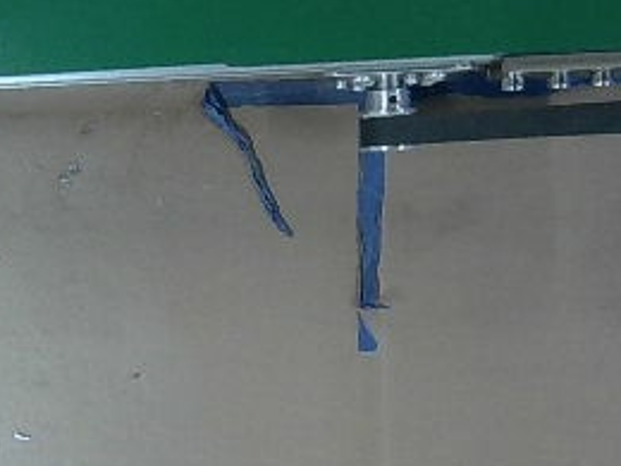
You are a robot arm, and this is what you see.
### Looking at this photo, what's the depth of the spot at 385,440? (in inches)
Estimated at 17.5 inches.

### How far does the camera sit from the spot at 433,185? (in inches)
Maybe 17.3 inches.

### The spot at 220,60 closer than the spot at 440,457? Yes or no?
Yes.

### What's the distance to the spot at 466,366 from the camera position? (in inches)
Approximately 17.5 inches.

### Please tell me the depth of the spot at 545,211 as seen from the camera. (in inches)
17.4 inches, roughly.

